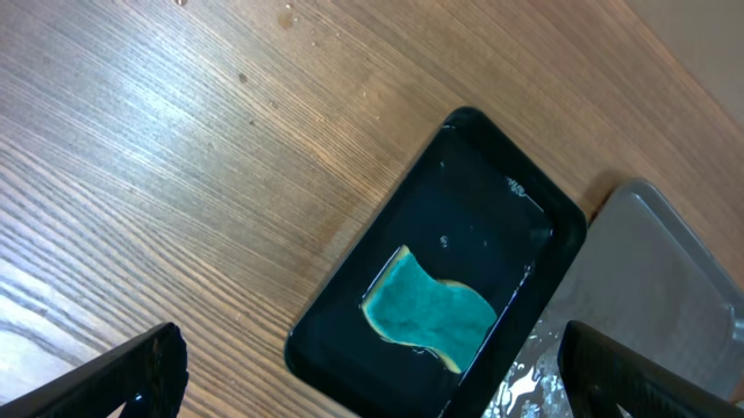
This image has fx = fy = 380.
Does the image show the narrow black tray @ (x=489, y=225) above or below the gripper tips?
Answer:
above
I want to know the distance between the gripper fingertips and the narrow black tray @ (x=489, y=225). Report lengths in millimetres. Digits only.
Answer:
305
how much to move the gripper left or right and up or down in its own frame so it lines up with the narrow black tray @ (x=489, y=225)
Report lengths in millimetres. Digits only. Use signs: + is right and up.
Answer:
(117, -108)
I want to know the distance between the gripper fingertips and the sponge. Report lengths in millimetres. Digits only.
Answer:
236
